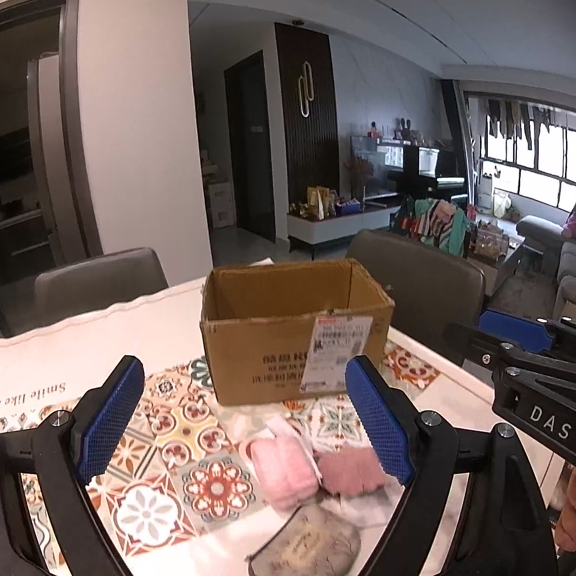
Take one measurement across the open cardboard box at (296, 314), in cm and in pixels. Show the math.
Actual size ≈ 20.6 cm
Edges: (293, 262), (303, 399)
Size in pixels = √((303 - 293)² + (399 - 262)²) = 137 px
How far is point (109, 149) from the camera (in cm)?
120.9
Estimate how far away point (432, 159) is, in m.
3.291
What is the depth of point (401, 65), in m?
2.690
